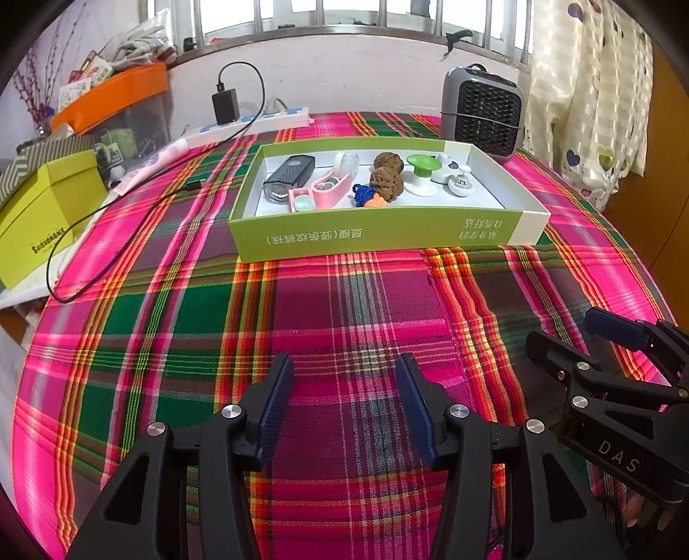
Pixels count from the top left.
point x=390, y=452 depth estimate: 99 mm
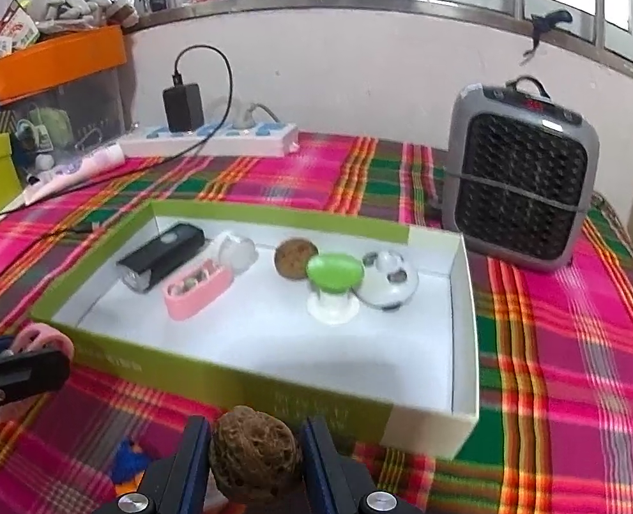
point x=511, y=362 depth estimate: 211 mm
